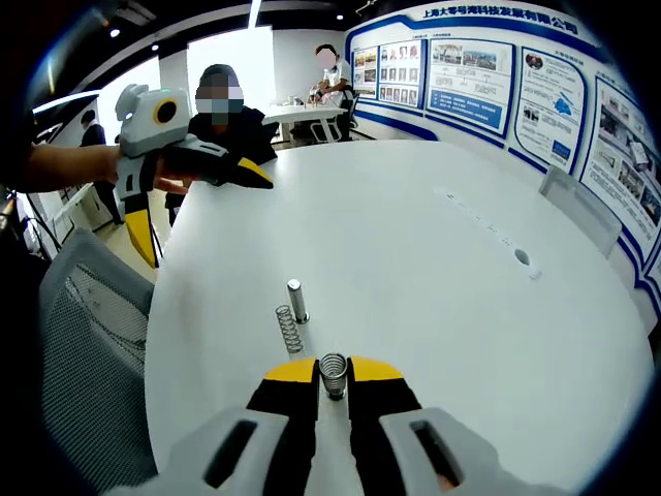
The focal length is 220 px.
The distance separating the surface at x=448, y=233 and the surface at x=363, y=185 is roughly 0.213m.
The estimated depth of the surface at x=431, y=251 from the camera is 0.300m.
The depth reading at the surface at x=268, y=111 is 2.246m.
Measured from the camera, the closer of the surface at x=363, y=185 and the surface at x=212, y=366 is the surface at x=212, y=366.
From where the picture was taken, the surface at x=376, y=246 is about 0.308m away.
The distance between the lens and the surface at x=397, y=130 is 2.873m.
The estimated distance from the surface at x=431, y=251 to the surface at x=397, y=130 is 3.319m.
